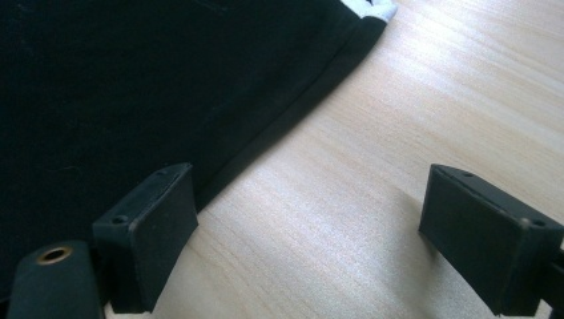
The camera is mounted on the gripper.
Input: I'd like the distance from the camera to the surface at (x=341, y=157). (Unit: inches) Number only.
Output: 4.7
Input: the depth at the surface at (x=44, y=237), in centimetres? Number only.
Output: 8.7
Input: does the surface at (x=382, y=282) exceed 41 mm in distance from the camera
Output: yes
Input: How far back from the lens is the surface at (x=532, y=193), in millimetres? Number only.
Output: 112
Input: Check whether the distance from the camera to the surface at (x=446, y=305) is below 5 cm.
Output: no
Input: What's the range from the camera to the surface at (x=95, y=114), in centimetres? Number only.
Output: 10.9
